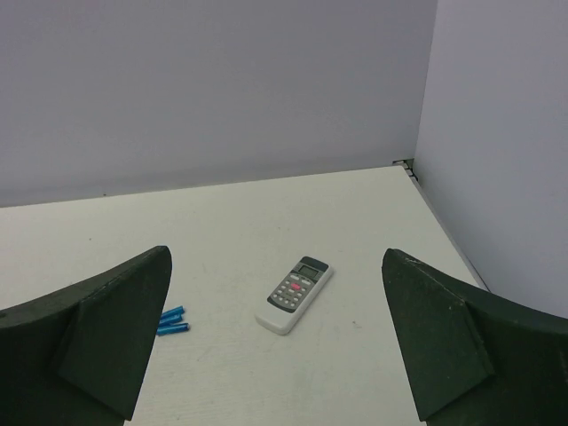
the blue battery @ (180, 327) left/right from fingers: left: 13 cm
the slim white remote control @ (285, 305) depth along approach from the fingertips: 13 cm
the blue battery @ (180, 327) ahead of fingertips along the gripper's pointing direction: 10 cm
